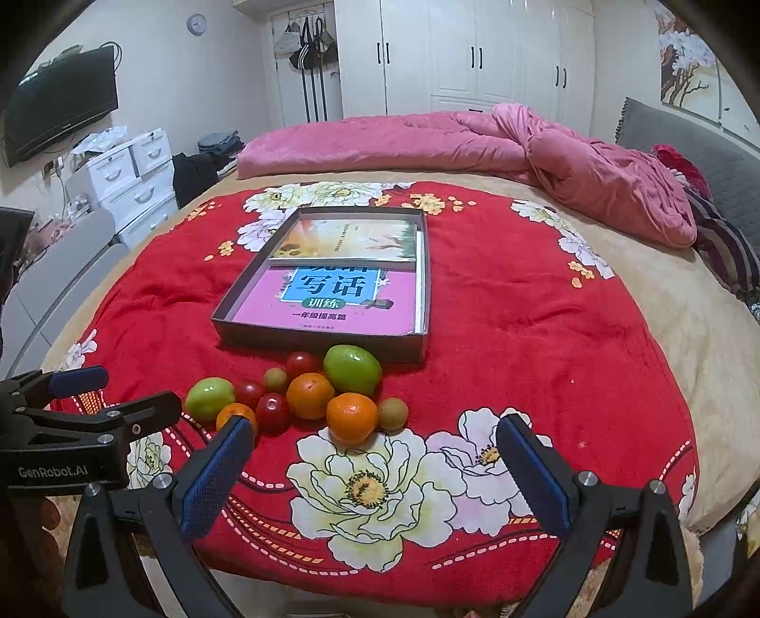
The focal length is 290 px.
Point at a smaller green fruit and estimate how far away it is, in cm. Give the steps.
Location: (394, 412)
Edge pixels: (392, 397), (394, 430)
Size in the image = √((394 − 392)² + (430 − 397)²) = 33 px
Actual size ≈ 2.7 cm
Depth = focal length × actual size / size in the image = 290 × 2.7 / 33 = 23.7 cm
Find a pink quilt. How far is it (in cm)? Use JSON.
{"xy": [447, 144], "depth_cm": 69.3}
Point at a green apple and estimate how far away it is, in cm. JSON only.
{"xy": [209, 395], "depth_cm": 22.5}
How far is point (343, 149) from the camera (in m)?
0.729
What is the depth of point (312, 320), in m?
0.314
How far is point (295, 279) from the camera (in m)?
0.370
